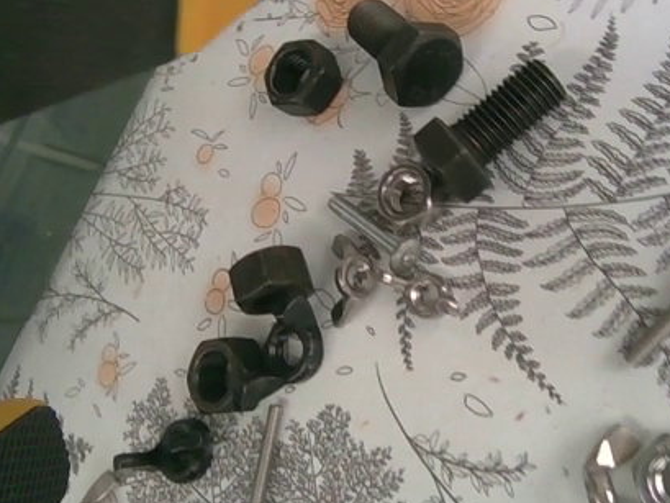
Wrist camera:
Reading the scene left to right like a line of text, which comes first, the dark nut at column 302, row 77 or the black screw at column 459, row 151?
the dark nut
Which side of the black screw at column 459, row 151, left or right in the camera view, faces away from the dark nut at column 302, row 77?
right
